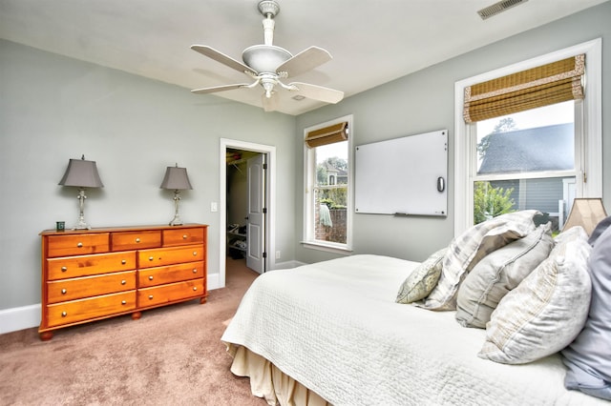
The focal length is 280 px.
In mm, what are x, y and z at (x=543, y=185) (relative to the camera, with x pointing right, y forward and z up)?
(1987, 2320, 147)

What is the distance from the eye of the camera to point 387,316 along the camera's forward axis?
49.4 inches

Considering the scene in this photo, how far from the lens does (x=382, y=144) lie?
338 centimetres

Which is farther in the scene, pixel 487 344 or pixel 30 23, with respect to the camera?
pixel 30 23

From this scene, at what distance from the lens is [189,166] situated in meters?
3.59

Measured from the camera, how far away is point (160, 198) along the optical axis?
337 cm

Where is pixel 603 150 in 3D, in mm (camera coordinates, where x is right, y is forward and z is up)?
(2166, 2020, 385)

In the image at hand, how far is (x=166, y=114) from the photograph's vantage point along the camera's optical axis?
11.2ft

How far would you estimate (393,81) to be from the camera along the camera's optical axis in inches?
129

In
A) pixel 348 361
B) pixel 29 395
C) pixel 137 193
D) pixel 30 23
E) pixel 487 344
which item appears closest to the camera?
pixel 487 344

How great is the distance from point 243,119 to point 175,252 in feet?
6.92

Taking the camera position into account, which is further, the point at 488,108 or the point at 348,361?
the point at 488,108

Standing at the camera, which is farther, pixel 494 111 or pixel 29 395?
pixel 494 111

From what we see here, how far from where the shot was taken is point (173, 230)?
3041 mm

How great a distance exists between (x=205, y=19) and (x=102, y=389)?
8.97 feet

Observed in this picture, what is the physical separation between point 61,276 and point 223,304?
1538 mm

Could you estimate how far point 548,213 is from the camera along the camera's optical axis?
229 centimetres

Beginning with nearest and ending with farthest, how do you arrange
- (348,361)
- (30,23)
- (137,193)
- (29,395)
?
(348,361)
(29,395)
(30,23)
(137,193)

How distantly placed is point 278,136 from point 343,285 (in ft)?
10.6

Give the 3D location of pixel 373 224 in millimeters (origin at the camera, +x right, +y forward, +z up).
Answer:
(858, 3498, -270)

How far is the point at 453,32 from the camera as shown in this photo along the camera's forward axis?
2385 mm

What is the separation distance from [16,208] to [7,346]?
1.20 m

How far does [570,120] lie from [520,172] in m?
0.50
